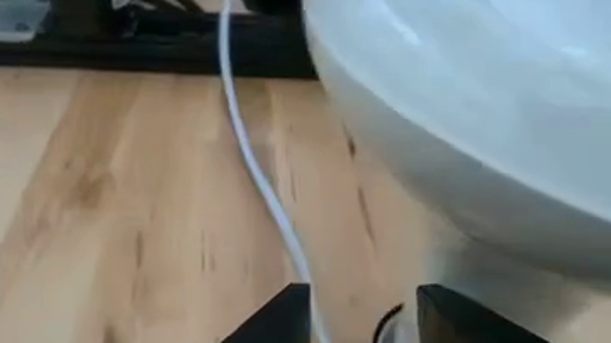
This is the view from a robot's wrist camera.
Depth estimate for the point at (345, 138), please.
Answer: It's 362mm away.
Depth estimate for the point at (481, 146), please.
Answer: It's 72mm away.
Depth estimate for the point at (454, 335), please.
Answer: It's 84mm away.
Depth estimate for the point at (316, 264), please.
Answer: It's 269mm away.
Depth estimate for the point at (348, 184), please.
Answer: It's 322mm away.
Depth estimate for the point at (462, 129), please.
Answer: It's 74mm away.
